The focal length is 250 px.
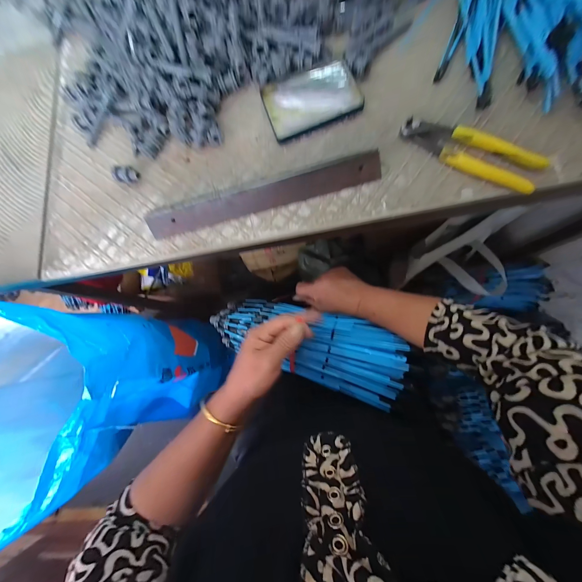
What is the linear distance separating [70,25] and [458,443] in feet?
3.821

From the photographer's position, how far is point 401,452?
0.341 metres

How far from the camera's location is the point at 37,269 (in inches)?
14.74

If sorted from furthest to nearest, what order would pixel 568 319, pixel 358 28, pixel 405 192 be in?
pixel 568 319 > pixel 358 28 > pixel 405 192

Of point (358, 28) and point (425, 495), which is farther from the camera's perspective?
point (358, 28)

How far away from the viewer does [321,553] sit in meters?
0.157

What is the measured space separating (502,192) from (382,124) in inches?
6.80

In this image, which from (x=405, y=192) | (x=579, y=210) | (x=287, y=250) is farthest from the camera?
(x=287, y=250)

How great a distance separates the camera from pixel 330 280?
0.396m

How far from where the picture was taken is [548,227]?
60.7cm

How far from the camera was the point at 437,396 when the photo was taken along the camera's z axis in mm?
630

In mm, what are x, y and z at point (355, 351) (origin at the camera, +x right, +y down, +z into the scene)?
(90, 84, 345)

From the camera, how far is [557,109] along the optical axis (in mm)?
293

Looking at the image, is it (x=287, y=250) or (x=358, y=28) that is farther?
(x=287, y=250)

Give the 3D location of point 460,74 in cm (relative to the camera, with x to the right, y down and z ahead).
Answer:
(22.9, -29.4, 33.5)

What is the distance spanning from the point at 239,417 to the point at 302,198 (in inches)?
11.08

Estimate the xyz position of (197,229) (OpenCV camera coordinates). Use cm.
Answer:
(-13.1, -8.6, 34.6)

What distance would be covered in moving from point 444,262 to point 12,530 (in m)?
0.842

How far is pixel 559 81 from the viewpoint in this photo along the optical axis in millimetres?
287

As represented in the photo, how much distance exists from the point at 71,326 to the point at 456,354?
0.497 meters

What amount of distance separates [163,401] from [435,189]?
742mm

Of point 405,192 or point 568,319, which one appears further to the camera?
point 568,319

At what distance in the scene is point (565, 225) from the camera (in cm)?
56.6
